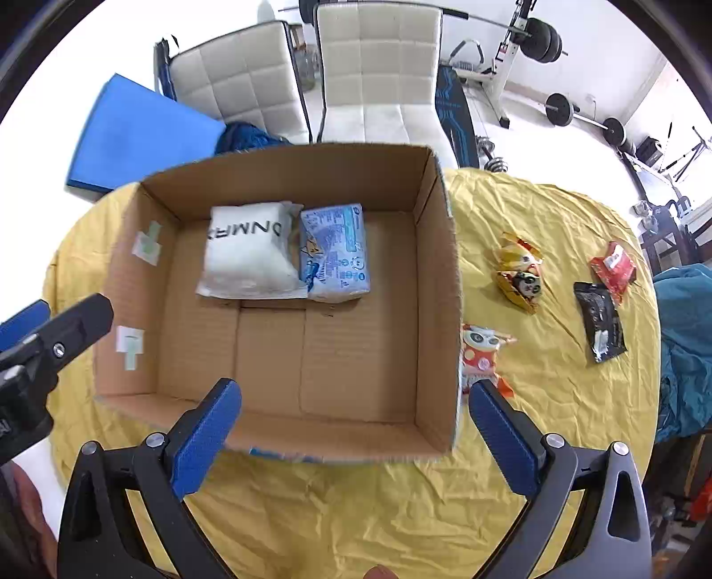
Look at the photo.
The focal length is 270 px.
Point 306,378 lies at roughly 28 centimeters from the camera.
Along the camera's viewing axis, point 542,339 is 28 centimeters out.
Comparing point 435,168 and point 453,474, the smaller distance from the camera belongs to point 435,168.
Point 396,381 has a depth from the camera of 27 centimeters.
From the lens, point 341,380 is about 27 centimeters away.
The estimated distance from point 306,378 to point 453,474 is 20 centimeters.
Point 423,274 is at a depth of 27 centimeters.
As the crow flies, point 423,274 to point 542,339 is 18 centimeters.
